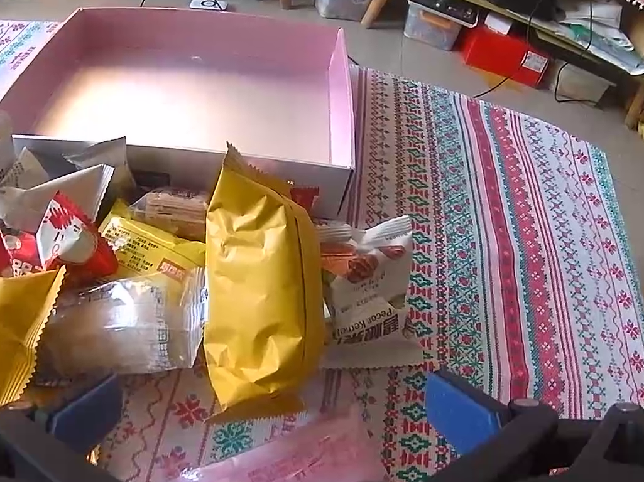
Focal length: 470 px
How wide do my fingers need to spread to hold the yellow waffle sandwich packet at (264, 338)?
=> Approximately 4.8 centimetres.
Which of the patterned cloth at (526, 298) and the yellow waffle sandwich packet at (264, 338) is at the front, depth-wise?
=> I'd say the yellow waffle sandwich packet.
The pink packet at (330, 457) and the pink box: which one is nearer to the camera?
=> It's the pink packet.
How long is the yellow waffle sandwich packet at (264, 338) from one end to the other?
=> Approximately 10.5 centimetres.
